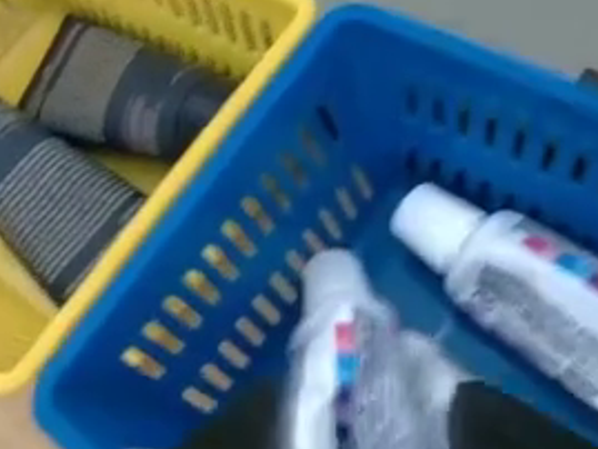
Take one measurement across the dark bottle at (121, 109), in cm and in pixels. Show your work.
Actual span ≈ 3.3 cm
Edge pixels: (107, 145), (147, 46)
Span in the image = √((147 - 107)² + (145 - 46)²) = 107 px
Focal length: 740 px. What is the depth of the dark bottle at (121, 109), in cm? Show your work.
Depth = focal length · actual span / span in the image = 740 · 3.3 / 107 = 22.8 cm
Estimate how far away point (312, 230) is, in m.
0.19
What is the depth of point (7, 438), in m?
0.20
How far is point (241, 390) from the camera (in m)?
0.19
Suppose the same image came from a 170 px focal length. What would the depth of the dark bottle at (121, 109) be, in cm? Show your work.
Depth = focal length · actual span / span in the image = 170 · 3.3 / 107 = 5.2 cm
